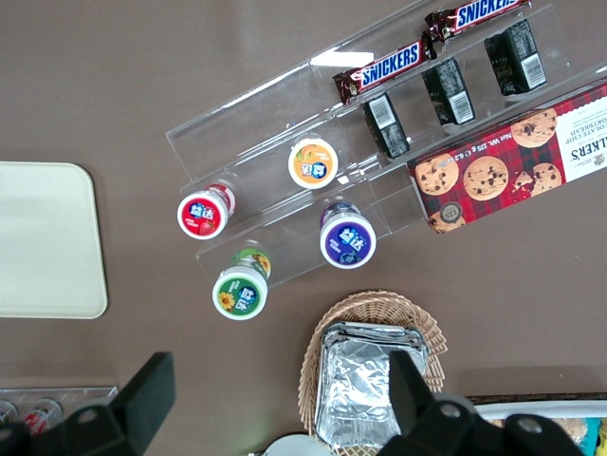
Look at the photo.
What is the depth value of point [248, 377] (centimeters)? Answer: approximately 65.2 centimeters
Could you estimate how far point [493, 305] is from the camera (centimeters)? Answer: approximately 62.0 centimeters
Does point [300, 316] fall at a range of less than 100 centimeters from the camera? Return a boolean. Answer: true
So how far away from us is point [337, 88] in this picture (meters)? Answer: approximately 0.500 meters
